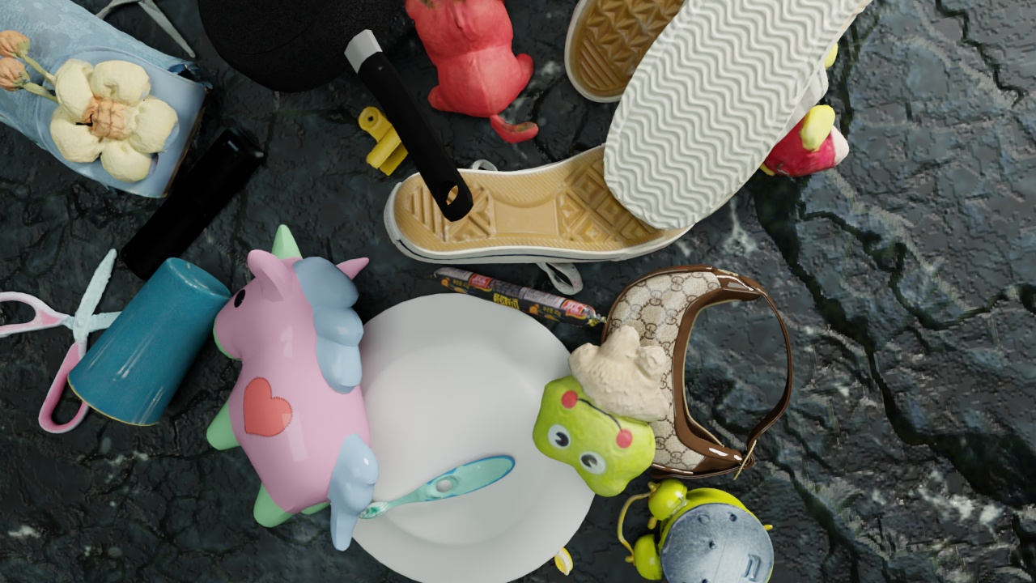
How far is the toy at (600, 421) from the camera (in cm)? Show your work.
Edges: (658, 346), (568, 464)
Real span parallel to the image plane ≈ 10.6 cm
Span in the image = √((658 - 568)² + (464 - 346)²) = 148 px
Focal length ≈ 740 px
Depth = focal length · real span / span in the image = 740 · 10.6 / 148 = 53.0 cm
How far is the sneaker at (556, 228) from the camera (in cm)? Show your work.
Edges: (414, 259), (691, 226)
Real span parallel to the image plane ≈ 21.0 cm
Span in the image = √((691 - 414)² + (259 - 226)²) = 279 px
Depth = focal length · real span / span in the image = 740 · 21.0 / 279 = 55.7 cm
